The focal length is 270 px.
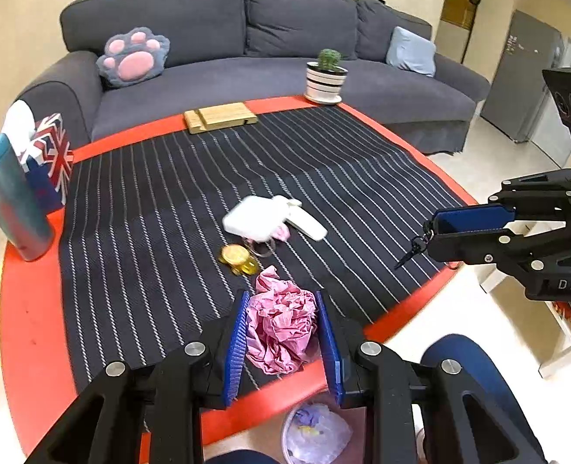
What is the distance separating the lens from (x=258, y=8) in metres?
0.876

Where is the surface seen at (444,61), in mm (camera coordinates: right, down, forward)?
(1106, -1176, 1327)

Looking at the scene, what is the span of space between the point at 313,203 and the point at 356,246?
8.1 cm

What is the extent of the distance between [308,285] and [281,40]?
3.931 feet

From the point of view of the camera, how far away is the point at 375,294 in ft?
0.838

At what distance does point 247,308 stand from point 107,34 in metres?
1.132

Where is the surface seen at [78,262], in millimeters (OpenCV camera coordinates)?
(-235, 34, 235)

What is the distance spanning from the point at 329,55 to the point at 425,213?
39.7 cm

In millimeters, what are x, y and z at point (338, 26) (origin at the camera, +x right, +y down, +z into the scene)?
(279, -1064, 1063)

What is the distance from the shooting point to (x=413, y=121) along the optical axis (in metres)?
1.081

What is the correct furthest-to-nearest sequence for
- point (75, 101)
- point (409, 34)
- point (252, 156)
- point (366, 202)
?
point (409, 34) > point (75, 101) > point (252, 156) > point (366, 202)

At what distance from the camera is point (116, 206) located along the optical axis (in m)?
0.299

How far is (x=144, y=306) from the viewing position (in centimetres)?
22.0

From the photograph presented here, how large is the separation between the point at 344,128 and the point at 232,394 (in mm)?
514

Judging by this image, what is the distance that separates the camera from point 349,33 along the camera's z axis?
1.115 m

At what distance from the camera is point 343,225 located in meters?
0.316

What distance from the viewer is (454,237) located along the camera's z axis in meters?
0.132

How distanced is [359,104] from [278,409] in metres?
0.963

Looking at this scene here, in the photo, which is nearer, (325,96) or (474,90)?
(325,96)

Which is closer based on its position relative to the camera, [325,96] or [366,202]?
[366,202]

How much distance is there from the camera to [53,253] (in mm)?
238

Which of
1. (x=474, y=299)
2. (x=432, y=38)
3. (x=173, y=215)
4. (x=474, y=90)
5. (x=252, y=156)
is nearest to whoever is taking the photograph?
(x=173, y=215)

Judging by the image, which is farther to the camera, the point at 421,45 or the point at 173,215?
the point at 421,45
